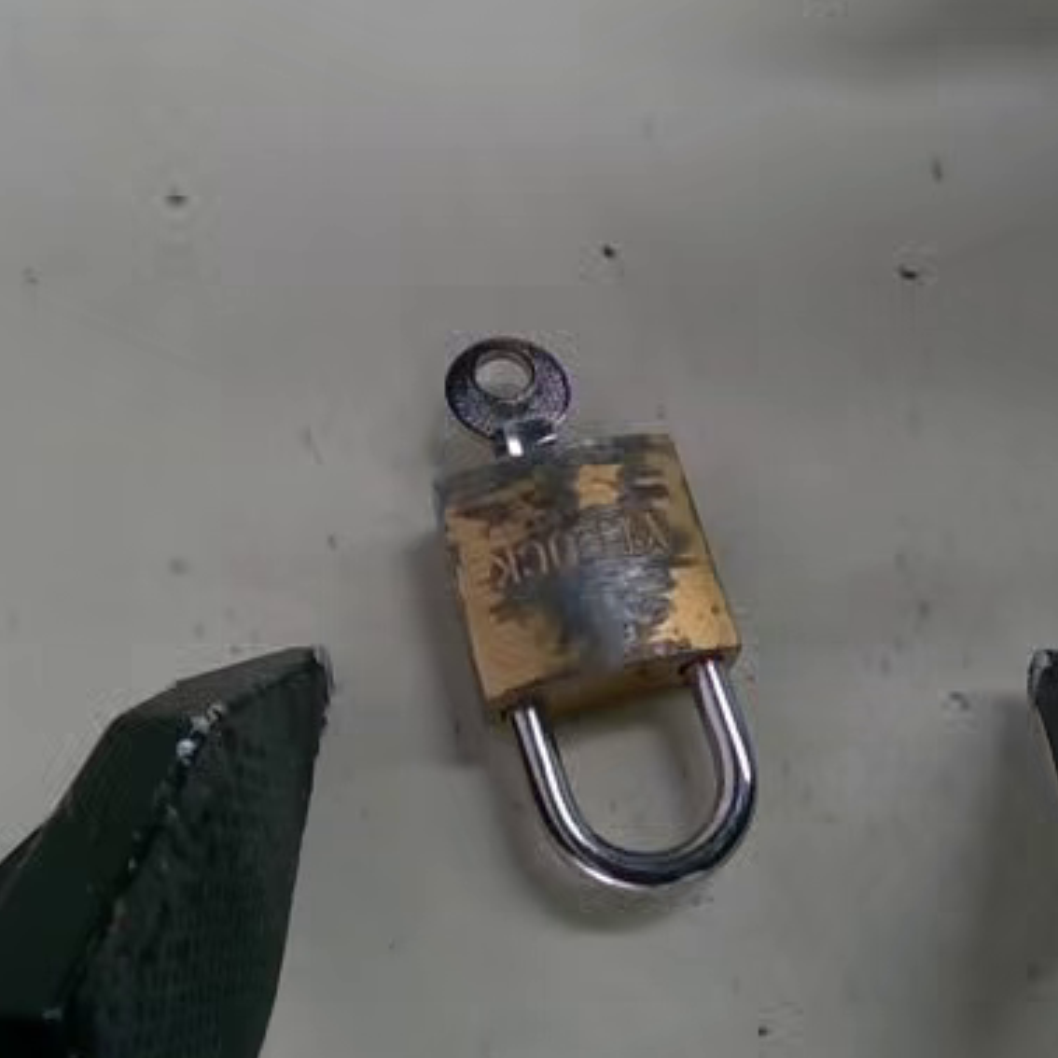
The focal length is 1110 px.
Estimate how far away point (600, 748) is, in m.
0.106
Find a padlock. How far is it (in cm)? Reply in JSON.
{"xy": [589, 586], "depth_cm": 9.9}
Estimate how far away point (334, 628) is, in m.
0.111
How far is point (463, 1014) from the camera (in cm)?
9.7
